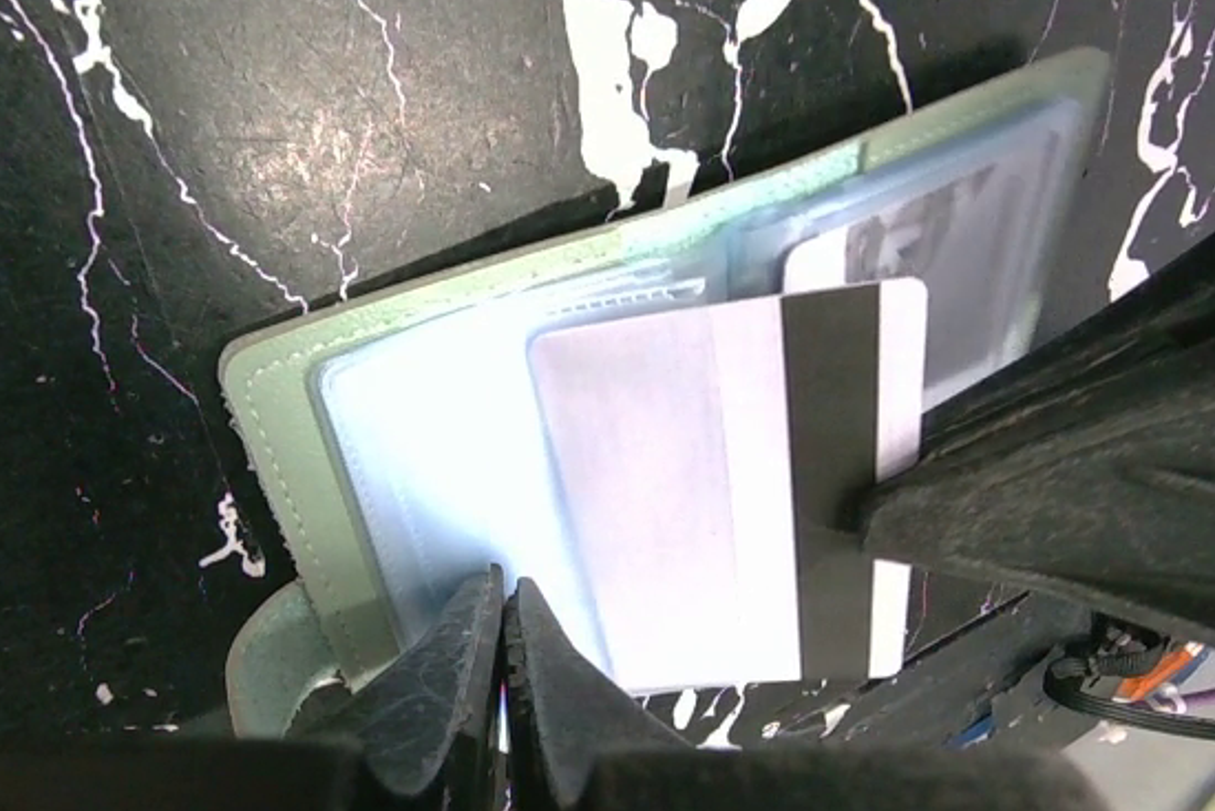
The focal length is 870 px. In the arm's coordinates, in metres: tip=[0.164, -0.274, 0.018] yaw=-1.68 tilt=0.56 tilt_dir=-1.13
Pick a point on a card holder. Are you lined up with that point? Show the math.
Card holder: pixel (460, 365)
Going straight down, the gripper lands at: (483, 569)
Offset right in the image ≈ -0.005 m
Offset up in the image ≈ 0.043 m
Image right, in the arm's axes = (cos(yaw), sin(yaw)) = (cos(-1.68), sin(-1.68)) = (-0.109, -0.994)
Image up, in the arm's axes = (-sin(yaw), cos(yaw)) = (0.994, -0.109)
Move = offset right · image right + offset up · image up = -0.005 · (-0.109, -0.994) + 0.043 · (0.994, -0.109) = (0.043, 0.000) m
Goal = tip + move = (0.164, -0.274) + (0.043, 0.000) = (0.207, -0.274) m
Length of the move = √(0.043² + 0.000²) = 0.043 m
Lined up (within 0.02 m)? 0.043 ≥ 0.02, so no
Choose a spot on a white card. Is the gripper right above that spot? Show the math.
White card: pixel (670, 498)
Going straight down, the gripper lands at: (483, 569)
Offset right in the image ≈ 0.026 m
Offset up in the image ≈ 0.017 m
Image right, in the arm's axes = (cos(yaw), sin(yaw)) = (cos(-1.68), sin(-1.68)) = (-0.109, -0.994)
Image up, in the arm's axes = (-sin(yaw), cos(yaw)) = (0.994, -0.109)
Move = offset right · image right + offset up · image up = 0.026 · (-0.109, -0.994) + 0.017 · (0.994, -0.109) = (0.014, -0.028) m
Goal = tip + move = (0.164, -0.274) + (0.014, -0.028) = (0.178, -0.302) m
Length of the move = √(0.014² + (-0.028)²) = 0.031 m
Lined up (within 0.02 m)? 0.031 ≥ 0.02, so no
